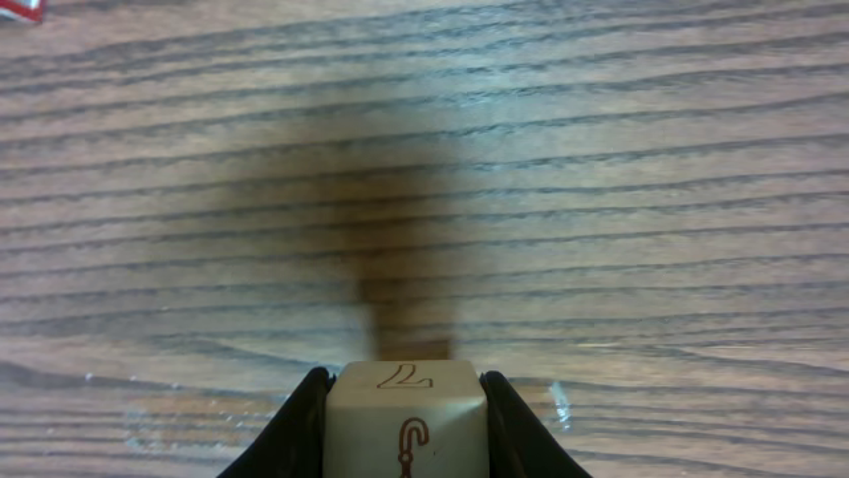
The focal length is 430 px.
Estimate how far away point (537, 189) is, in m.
0.119
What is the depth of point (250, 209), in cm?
11.7
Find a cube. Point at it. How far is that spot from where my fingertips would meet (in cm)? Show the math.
Where the fingertips would meet: pixel (419, 395), depth ≈ 9.5 cm
Cube: pixel (405, 409), depth ≈ 7.7 cm
Forward = object depth - fingertip depth = 7.7 - 9.5 = -1.8 cm
Right of the fingertips ≈ -0.3 cm
Down from the fingertips ≈ -0.4 cm
Straight-line distance = √(forward² + right² + down²) = √((-1.8)² + (-0.3)² + (-0.4)²) = 1.9 cm
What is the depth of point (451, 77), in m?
0.114
